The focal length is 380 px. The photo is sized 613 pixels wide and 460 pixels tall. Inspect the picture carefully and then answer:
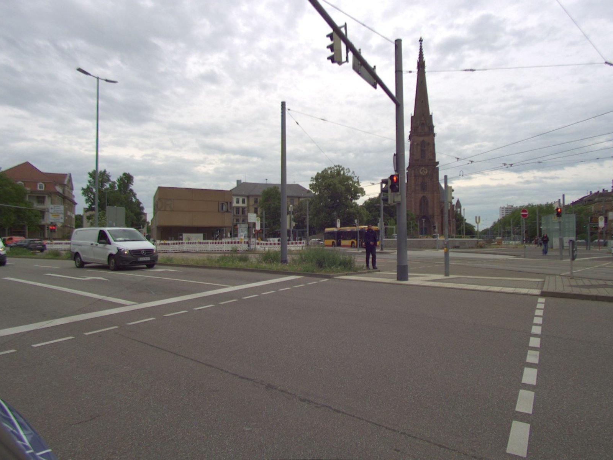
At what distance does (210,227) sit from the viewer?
170ft

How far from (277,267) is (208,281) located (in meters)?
3.11

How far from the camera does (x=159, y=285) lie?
37.2 ft

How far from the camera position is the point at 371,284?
10.2 m

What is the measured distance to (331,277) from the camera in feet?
39.7

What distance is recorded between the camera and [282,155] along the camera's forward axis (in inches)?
660

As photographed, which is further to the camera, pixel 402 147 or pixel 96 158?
pixel 96 158

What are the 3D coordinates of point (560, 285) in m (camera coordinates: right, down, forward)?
(5.90, 1.24, 8.74)

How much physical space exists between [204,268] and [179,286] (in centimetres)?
563

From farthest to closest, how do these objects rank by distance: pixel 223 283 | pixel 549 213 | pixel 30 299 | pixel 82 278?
1. pixel 549 213
2. pixel 82 278
3. pixel 223 283
4. pixel 30 299

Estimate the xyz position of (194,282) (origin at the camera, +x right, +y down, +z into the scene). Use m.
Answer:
(-3.40, 1.54, 11.68)

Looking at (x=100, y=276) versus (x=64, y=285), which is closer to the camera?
(x=64, y=285)

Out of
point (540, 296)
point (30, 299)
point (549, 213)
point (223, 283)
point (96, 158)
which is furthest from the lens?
point (549, 213)

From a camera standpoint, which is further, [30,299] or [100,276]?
[100,276]

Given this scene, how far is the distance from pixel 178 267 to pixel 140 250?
2029 millimetres

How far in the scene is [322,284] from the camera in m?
10.6

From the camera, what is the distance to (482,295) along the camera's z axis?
828cm

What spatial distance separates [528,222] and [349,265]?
16983mm

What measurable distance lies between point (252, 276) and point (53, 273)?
8687 mm

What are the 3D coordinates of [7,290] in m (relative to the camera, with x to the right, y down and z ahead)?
(-8.25, 1.62, 10.75)

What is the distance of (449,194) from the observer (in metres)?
13.6

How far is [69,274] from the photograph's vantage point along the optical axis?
1489 centimetres

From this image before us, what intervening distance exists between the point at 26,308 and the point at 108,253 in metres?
9.32
